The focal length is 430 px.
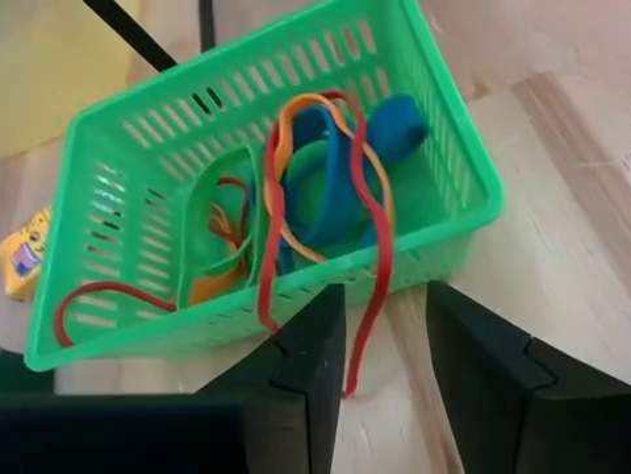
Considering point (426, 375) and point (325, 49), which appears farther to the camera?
point (325, 49)

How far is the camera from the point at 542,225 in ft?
0.496

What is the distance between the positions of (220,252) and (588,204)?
153mm

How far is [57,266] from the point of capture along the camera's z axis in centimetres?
16.0

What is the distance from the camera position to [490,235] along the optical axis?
158 millimetres

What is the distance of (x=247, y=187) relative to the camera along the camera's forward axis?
0.677 feet

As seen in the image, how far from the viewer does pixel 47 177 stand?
29.0cm

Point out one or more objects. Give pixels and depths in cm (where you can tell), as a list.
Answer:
- red rubber band [384, 263]
- green basket [454, 125]: 11.9 cm

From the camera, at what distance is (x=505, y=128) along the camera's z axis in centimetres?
17.4

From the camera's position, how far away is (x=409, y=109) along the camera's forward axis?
153 mm

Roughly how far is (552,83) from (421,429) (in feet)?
0.492

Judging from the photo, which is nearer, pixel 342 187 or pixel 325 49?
pixel 342 187

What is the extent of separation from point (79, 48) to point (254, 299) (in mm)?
227

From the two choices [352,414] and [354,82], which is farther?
[354,82]

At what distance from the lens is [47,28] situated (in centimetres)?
24.1

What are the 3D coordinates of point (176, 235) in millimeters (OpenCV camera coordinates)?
(-67, -1, 217)

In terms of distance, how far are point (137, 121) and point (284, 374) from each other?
16.9cm

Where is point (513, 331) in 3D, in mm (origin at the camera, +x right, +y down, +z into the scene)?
(36, 17, 76)
